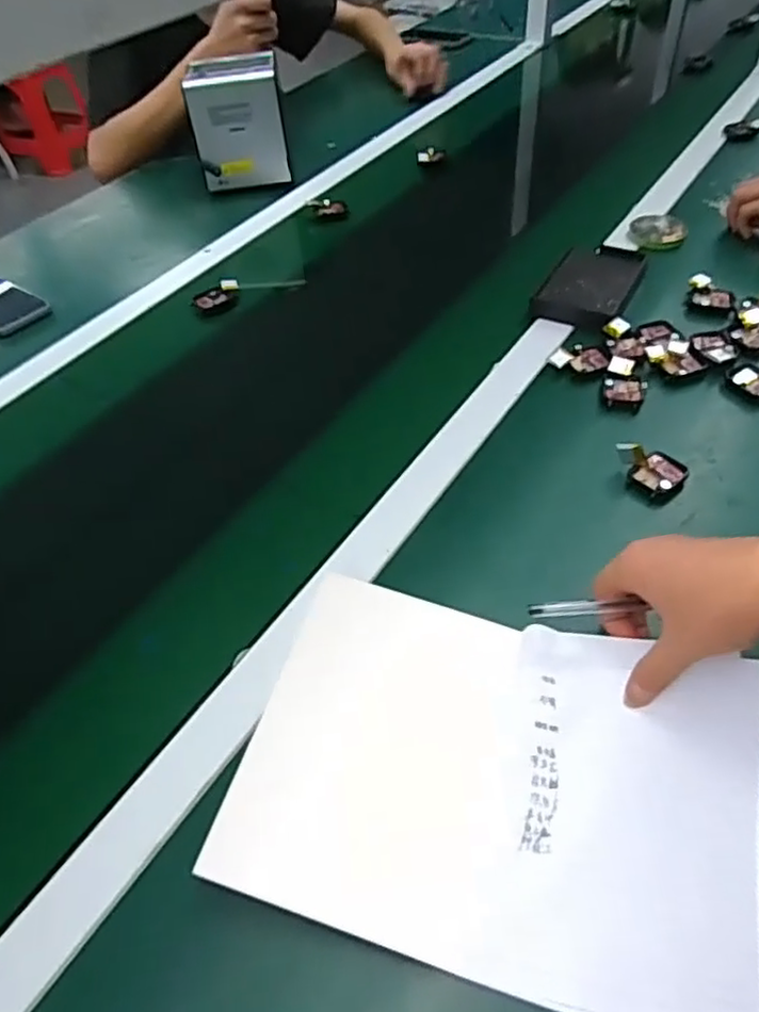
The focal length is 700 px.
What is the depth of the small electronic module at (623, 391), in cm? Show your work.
Opposite edges: (600, 393), (646, 393)
Actual size ~ 4.3 cm
Apparent size = 646 - 600 = 46 px
Depth = focal length * actual size / apparent size = 700 * 4.3 / 46 = 65.4 cm
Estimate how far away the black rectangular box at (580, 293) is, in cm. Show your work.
Opposite edges: (530, 313), (645, 260)
Actual size ~ 14.1 cm
Apparent size = sqrt((645 - 530)**2 + (313 - 260)**2) = 127 px
Depth = focal length * actual size / apparent size = 700 * 14.1 / 127 = 77.7 cm
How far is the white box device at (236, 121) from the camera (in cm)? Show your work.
Opposite edges: (225, 56), (245, 189)
Actual size ~ 18.9 cm
Apparent size = sqrt((245 - 225)**2 + (189 - 56)**2) = 134 px
Depth = focal length * actual size / apparent size = 700 * 18.9 / 134 = 98.7 cm
